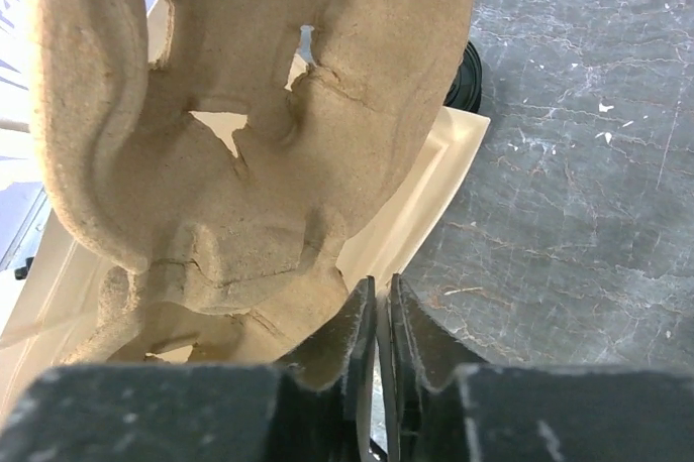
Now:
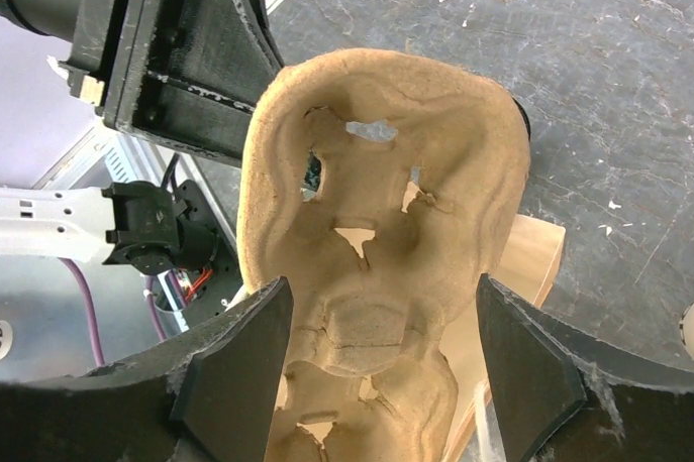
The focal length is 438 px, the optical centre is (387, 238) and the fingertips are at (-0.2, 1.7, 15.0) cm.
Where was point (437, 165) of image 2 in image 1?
[340, 28]
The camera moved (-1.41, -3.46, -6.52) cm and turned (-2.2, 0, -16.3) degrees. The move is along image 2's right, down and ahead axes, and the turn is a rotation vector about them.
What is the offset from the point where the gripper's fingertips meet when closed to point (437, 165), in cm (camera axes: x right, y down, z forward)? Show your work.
Same point in image 1: (340, 28)
Lens distortion: small
With the camera's turn undone = (340, 28) rotated by (2.2, 0, 16.3) degrees = (404, 2)
Disparity in y = 2 − 165 = -163 px
Pixels from centre = 2 − 238 = -236 px
Depth = (focal length × move down − pixels from centre × move ahead) ÷ disparity = (438 × (-3.46) − (-236) × (-6.52)) ÷ (-163) = (-1515.48 − 1538.72) ÷ (-163) = -3054.2 ÷ (-163) = 18.7 cm
Right of the camera = (x − centre x) × depth ÷ focal length = (437 − 387) × 18.7 ÷ 438 = 2.1 cm
Down from the camera = (y − centre y) × depth ÷ focal length = (165 − 238) × 18.7 ÷ 438 = -3.1 cm
Offset = (right, down, depth) − fingertips = (2.1, -3.1, 18.7) − (-0.2, 1.7, 15.0) = (2.3, -4.8, 3.7) cm
Between the fingers? no
